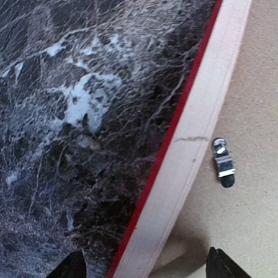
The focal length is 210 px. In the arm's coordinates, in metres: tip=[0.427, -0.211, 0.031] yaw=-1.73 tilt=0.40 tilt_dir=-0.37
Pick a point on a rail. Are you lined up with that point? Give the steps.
Rail: at (196, 143)
Where the gripper would land: (146, 262)
Offset right in the image ≈ 0.021 m
Offset up in the image ≈ 0.056 m
Image right, in the arm's axes = (cos(yaw), sin(yaw)) = (cos(-1.73), sin(-1.73)) = (-0.159, -0.987)
Image up, in the arm's axes = (-sin(yaw), cos(yaw)) = (0.987, -0.159)
Move = offset right × image right + offset up × image up = 0.021 × (-0.159, -0.987) + 0.056 × (0.987, -0.159) = (0.052, -0.030) m
New position = tip + move = (0.427, -0.211) + (0.052, -0.030) = (0.479, -0.241) m
Length of the move = √(0.052² + (-0.030)²) = 0.060 m
Lined up (within 0.02 m)? 0.060 ≥ 0.02, so no
